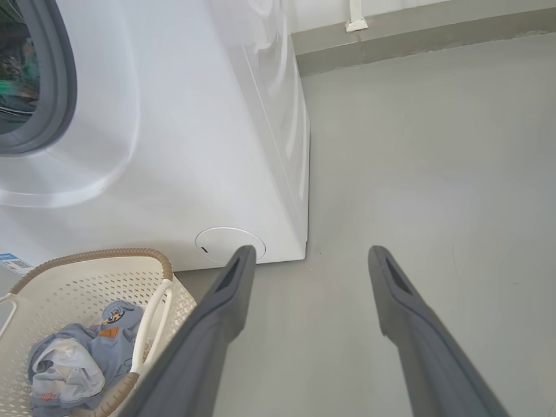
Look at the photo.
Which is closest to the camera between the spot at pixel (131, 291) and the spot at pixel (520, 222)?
The nearer one is the spot at pixel (520, 222).
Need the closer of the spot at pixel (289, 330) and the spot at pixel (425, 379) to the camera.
The spot at pixel (425, 379) is closest.
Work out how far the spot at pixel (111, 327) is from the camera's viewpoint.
Roughly 17.7 in.
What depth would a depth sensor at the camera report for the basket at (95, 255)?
It's about 17.3 in away.
